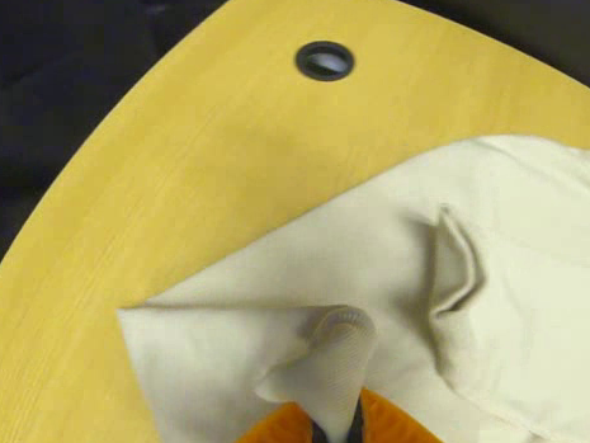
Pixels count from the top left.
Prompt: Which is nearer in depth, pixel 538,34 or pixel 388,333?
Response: Pixel 388,333.

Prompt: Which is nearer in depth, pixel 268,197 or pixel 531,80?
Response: Pixel 268,197.

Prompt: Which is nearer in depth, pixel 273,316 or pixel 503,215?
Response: Pixel 273,316.

